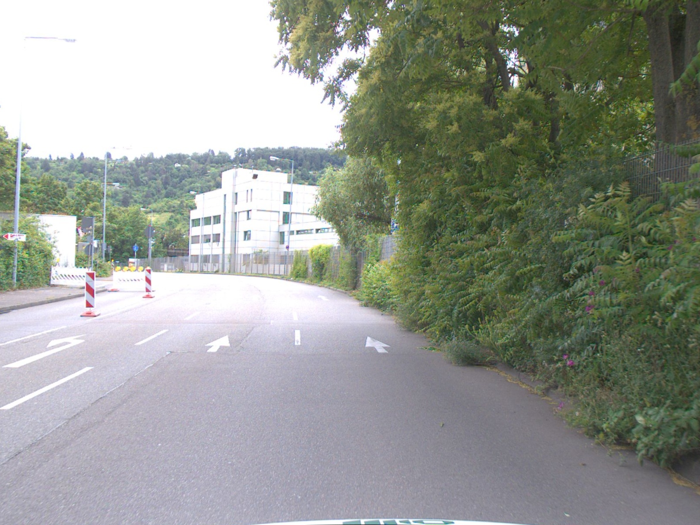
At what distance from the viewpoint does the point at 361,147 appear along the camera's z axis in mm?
16115

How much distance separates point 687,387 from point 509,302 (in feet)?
15.7

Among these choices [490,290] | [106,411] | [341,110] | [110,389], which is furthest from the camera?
[341,110]

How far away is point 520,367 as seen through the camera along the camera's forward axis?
9.77 metres

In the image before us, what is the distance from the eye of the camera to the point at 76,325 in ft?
60.8

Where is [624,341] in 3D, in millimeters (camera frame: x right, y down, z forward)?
(2541, 694, 6502)

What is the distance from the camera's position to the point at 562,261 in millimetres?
7954

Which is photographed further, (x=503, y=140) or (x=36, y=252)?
(x=36, y=252)

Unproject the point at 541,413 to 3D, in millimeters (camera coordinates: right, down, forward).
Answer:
(2074, 1554, 7623)

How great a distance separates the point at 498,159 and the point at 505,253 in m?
1.99

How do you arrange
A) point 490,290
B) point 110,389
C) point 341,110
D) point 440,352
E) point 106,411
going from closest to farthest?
point 106,411 < point 110,389 < point 490,290 < point 440,352 < point 341,110

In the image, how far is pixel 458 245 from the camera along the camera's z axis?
447 inches

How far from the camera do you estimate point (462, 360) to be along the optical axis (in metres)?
11.2

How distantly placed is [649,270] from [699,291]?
5.44 feet

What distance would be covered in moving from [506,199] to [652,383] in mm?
5114

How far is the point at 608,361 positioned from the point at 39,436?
17.1 feet

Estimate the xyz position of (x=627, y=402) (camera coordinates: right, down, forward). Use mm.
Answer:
(2497, 1199, 6313)

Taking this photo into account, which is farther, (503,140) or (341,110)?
(341,110)

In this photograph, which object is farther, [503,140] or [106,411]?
[503,140]

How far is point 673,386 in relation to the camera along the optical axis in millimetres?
5518

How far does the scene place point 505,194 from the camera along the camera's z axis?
10.7 m

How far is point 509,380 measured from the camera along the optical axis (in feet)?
31.6

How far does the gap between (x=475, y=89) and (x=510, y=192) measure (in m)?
3.07
